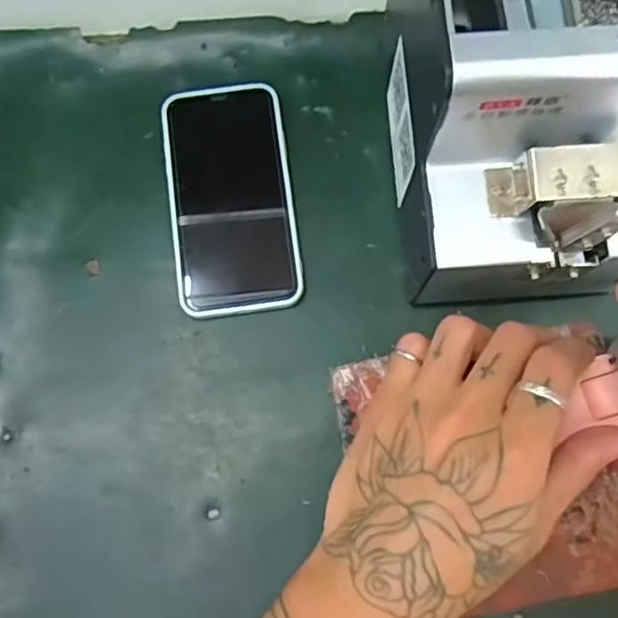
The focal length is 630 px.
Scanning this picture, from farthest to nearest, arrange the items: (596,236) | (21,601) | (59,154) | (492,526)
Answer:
1. (59,154)
2. (21,601)
3. (596,236)
4. (492,526)

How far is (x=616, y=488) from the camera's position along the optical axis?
1.032ft

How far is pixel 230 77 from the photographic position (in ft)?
1.34

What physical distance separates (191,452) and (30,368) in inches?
4.36

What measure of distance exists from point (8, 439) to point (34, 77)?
23.0cm

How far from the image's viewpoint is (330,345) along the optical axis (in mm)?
368

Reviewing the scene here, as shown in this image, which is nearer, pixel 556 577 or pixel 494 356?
pixel 494 356

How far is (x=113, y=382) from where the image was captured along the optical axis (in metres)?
0.37

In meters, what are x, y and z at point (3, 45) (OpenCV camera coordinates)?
(-0.201, -0.173, 0.411)

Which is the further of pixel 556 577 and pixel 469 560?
pixel 556 577

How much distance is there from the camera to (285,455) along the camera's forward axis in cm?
36.0

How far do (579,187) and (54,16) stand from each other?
34.7cm

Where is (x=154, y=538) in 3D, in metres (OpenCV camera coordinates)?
(-0.089, 0.131, 0.359)

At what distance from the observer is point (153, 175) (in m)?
0.39

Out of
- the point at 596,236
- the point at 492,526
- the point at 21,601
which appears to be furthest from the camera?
the point at 21,601

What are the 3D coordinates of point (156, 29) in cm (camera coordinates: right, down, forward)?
(-9.9, -18.3, 40.9)

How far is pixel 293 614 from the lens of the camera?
0.898 ft

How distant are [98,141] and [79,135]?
13 millimetres

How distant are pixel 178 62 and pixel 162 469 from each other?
25.8 centimetres

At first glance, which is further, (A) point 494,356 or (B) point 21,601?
(B) point 21,601

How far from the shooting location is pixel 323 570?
11.20 inches

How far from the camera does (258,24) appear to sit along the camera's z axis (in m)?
0.41

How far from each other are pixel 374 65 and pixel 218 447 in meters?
0.26
